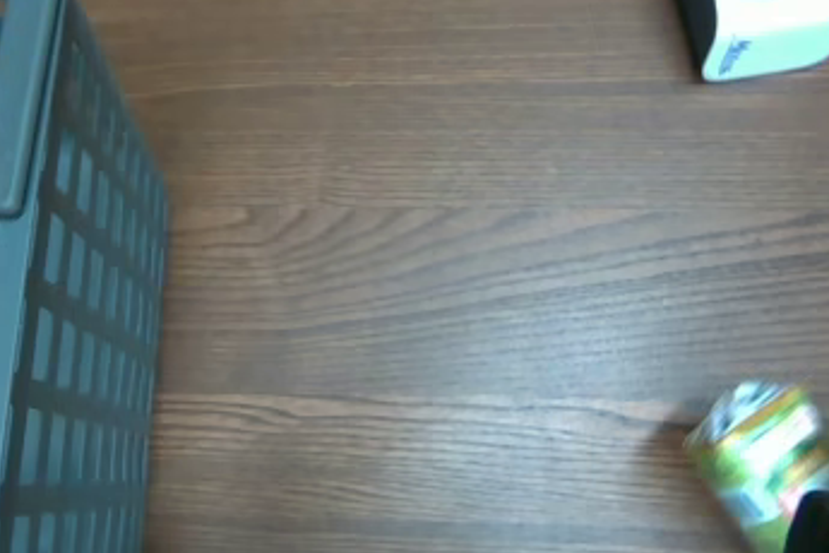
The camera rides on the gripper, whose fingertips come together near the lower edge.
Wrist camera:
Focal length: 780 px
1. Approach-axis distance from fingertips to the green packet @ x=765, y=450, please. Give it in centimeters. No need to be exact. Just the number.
23
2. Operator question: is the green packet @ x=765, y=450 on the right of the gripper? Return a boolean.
true
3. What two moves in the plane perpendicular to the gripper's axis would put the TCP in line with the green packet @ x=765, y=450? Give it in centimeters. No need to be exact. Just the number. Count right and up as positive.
(20, -18)
